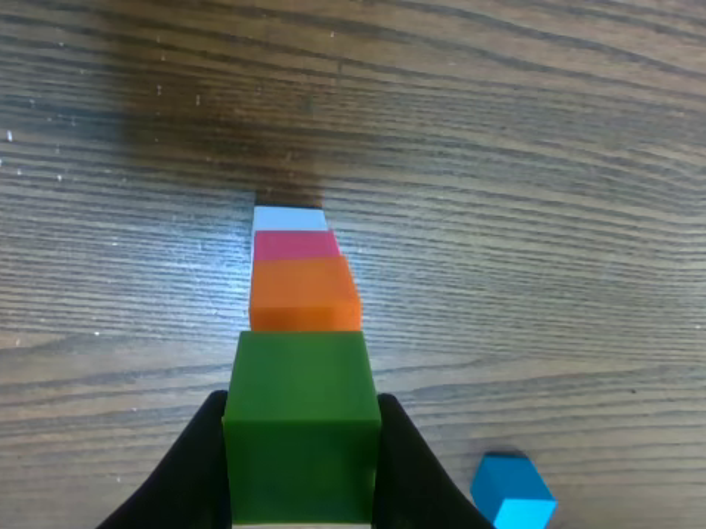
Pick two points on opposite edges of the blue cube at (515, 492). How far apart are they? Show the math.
Actual size ≈ 3.6 cm
Edge pixels: (471, 492), (550, 492)
Size in pixels = 550 − 471 = 79 px
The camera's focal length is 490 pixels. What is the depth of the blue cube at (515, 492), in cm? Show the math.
Distance = focal length × actual size / size in pixels = 490 × 3.6 / 79 = 22.3 cm
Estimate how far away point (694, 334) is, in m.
0.217
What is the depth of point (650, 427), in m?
0.239
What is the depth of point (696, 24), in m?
0.163
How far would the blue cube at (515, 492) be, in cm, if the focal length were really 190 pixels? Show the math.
Distance = focal length × actual size / size in pixels = 190 × 3.6 / 79 = 8.7 cm
